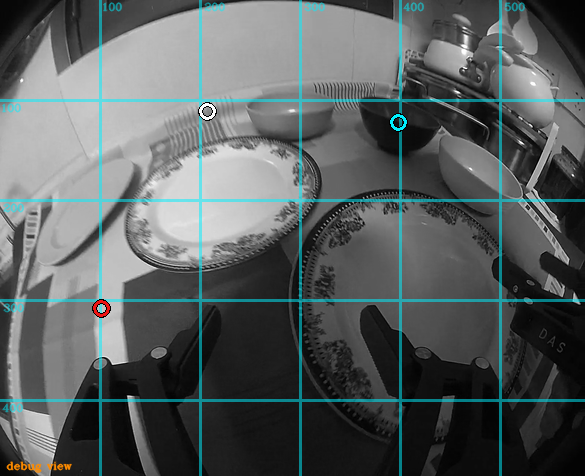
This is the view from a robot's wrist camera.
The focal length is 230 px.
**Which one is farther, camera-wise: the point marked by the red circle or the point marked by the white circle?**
The point marked by the white circle

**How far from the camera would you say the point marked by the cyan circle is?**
8.3 in

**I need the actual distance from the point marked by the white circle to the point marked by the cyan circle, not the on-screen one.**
11.8 in

